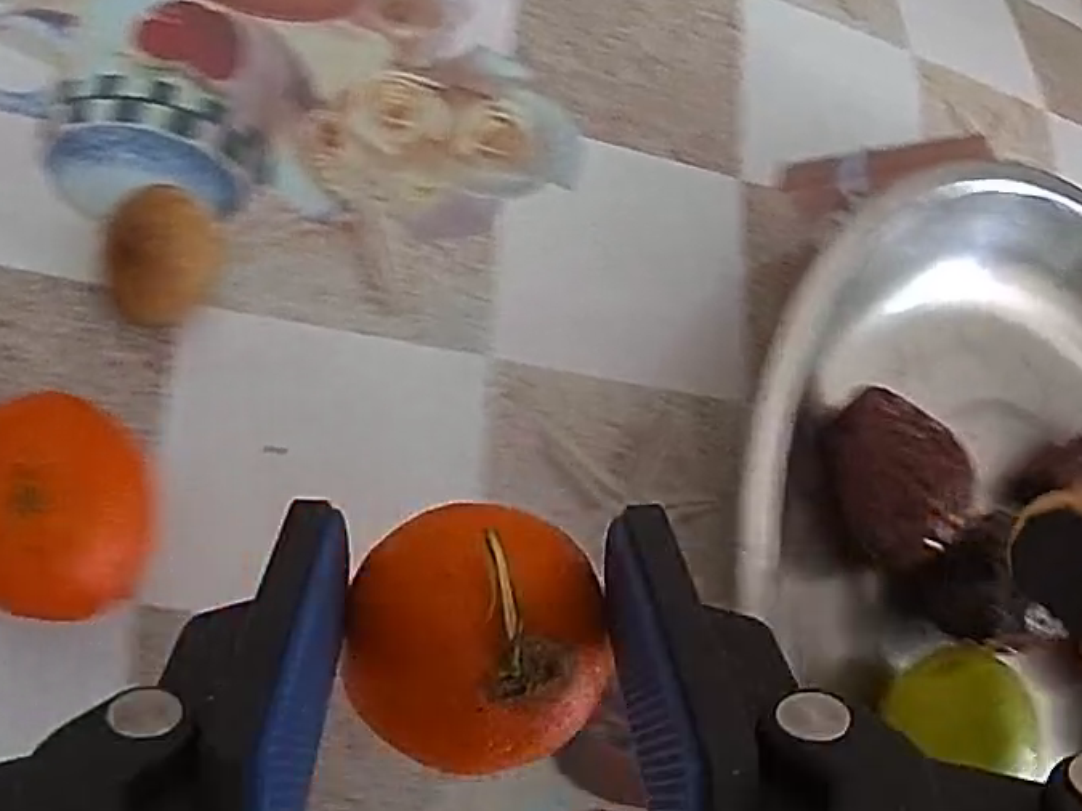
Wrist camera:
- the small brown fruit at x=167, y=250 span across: 0.023m.
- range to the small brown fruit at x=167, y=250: 0.180m.
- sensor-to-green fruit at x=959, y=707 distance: 0.185m.
